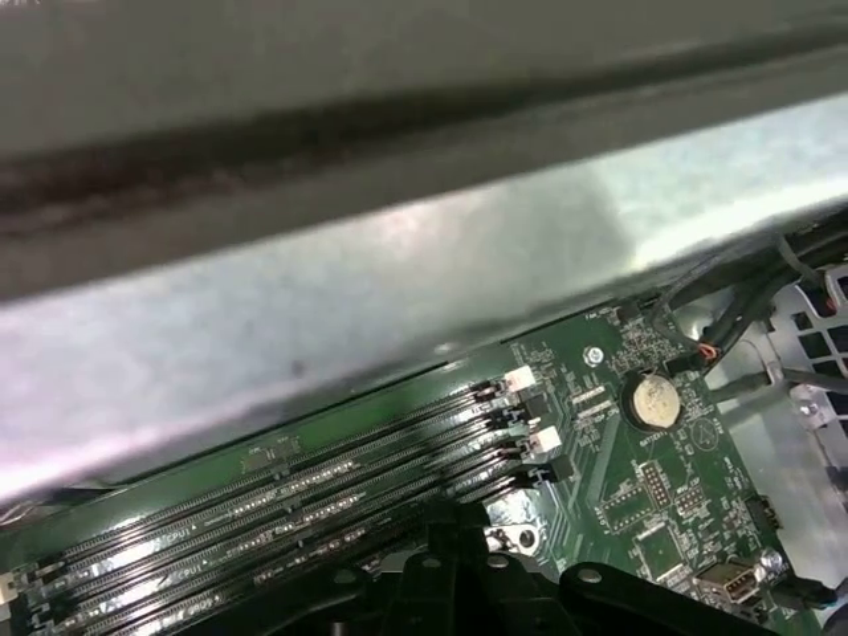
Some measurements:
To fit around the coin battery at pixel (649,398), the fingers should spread 24 mm.
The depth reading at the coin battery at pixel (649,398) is 194 mm.
